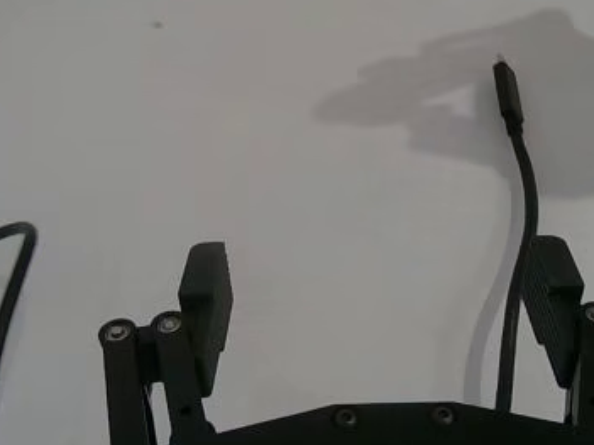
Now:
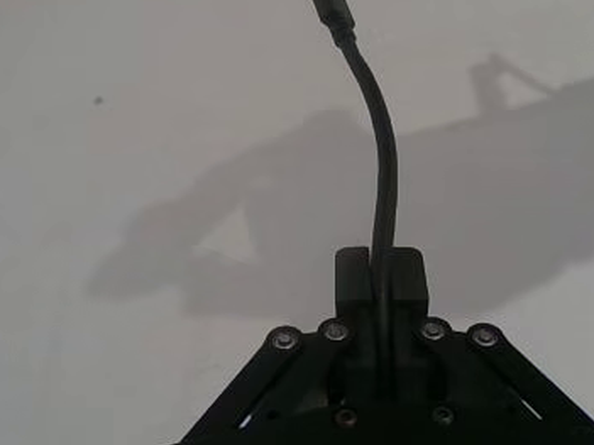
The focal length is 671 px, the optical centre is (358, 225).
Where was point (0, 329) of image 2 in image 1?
[45, 226]
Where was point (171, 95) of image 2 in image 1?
[228, 29]
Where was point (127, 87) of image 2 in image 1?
[184, 15]
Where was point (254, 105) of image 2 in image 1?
[310, 48]
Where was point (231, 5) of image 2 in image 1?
out of view
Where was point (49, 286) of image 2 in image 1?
[96, 192]
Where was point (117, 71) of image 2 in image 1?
[175, 0]
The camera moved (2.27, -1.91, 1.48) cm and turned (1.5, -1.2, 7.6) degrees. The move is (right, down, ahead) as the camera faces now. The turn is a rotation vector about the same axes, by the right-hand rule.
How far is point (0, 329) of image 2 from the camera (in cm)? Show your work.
In image 1: (45, 226)
Lens distortion: small
With the camera's turn undone = (45, 226) rotated by (-1.5, 1.2, -7.6) degrees = (66, 284)
Parallax in x = 66 - 0 = 66 px
Pixels from centre = 66 - 358 = -292 px
Depth = (focal length · move right - pixels from centre · move ahead) / parallax = (671 · 2.27 - (-292) · 1.48) / 66 = (1523.17 - (-432.16)) / 66 = 1955.33 / 66 = 29.6 cm
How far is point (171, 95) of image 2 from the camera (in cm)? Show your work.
In image 1: (228, 29)
Lens distortion: small
With the camera's turn undone = (228, 29) rotated by (-1.5, 1.2, -7.6) degrees = (220, 66)
Parallax in x = 220 - 171 = 49 px
Pixels from centre = 220 - 358 = -138 px
Depth = (focal length · move right - pixels from centre · move ahead) / parallax = (671 · 2.27 - (-138) · 1.48) / 49 = (1523.17 - (-204.24)) / 49 = 1727.41 / 49 = 35.3 cm
